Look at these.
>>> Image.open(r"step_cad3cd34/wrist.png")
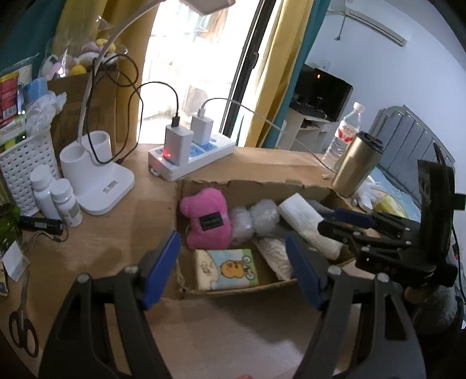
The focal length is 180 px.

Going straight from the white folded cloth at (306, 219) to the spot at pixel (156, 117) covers 2.08 m.
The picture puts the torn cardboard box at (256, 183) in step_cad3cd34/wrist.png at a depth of 0.22 m.
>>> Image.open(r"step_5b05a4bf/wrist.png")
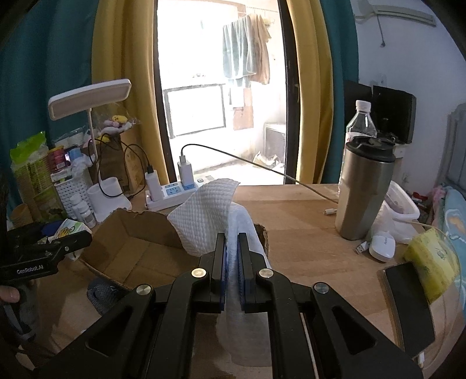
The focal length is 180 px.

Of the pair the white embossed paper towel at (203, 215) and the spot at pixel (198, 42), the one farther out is the spot at pixel (198, 42).
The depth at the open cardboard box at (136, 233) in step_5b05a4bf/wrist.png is 0.29 m.
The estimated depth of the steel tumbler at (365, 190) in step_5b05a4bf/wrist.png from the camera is 0.21 m.
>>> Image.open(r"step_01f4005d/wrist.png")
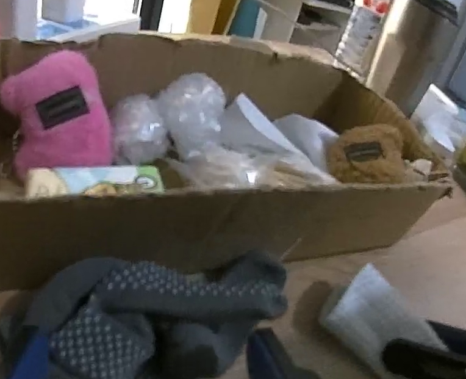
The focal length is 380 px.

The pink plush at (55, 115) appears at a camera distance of 0.17 m.
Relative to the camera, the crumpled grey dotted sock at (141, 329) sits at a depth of 0.12 m.
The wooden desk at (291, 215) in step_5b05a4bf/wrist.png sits 0.34 m from the camera.
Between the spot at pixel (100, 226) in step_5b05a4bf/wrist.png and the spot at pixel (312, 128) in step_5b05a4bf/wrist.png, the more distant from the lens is the spot at pixel (312, 128) in step_5b05a4bf/wrist.png.
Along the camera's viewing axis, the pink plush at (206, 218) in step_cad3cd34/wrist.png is 0.19 m out.
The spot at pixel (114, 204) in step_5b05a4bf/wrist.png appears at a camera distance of 0.39 m.
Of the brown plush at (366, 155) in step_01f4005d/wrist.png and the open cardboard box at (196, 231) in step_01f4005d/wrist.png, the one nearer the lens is the open cardboard box.
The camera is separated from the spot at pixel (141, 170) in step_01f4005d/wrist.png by 0.17 m.
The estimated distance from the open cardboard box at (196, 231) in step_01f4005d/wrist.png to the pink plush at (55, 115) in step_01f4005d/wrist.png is 0.09 m.
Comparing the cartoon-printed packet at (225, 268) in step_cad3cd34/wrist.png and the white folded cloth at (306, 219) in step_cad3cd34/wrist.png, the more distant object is the white folded cloth.
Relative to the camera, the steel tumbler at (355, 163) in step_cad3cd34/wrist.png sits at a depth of 0.35 m.
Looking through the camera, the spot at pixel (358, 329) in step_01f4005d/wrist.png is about 0.17 m away.
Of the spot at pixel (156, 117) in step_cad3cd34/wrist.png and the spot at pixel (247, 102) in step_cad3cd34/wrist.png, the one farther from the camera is the spot at pixel (156, 117) in step_cad3cd34/wrist.png.
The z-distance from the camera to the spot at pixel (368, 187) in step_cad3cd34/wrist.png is 0.42 m.
